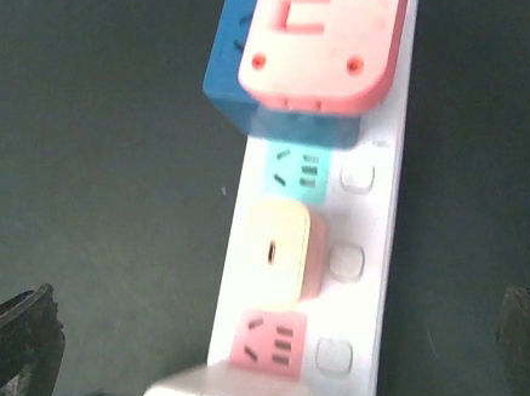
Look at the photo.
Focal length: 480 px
Which of the pink block @ (322, 50) or the bare teal outlet could a straight wire from the camera reach only using the longer length? Answer: The bare teal outlet
If a robot cleared objects in order of distance from the camera, farthest first, would the pink block @ (322, 50) be cleared before the bare teal outlet? Answer: No
